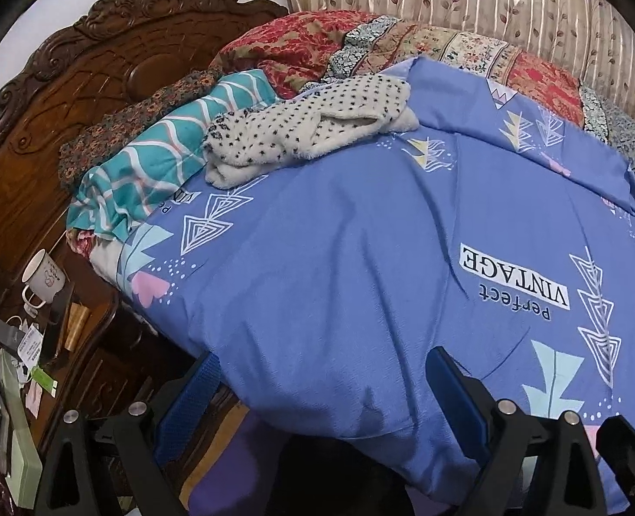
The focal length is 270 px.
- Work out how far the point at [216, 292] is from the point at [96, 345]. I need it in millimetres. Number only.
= 246
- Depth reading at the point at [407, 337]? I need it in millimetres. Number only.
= 211
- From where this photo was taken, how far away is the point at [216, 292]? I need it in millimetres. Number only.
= 281
